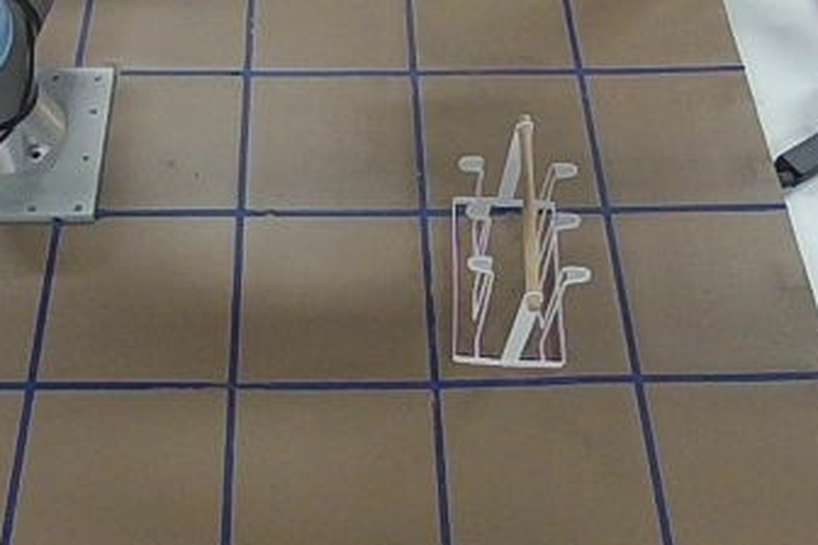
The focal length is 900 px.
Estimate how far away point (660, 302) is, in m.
1.11
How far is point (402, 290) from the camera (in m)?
1.12
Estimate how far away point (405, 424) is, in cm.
103.8
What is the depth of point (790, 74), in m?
1.39
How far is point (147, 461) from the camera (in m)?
1.02
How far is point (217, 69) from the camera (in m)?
1.30
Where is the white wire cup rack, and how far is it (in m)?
(505, 244), 1.146 m
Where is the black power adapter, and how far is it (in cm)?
(792, 166), 127.9 cm
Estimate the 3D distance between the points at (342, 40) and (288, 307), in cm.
44.7
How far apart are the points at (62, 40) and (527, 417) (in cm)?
85.9
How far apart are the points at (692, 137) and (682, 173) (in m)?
0.06
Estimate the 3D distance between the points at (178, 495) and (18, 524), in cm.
17.6
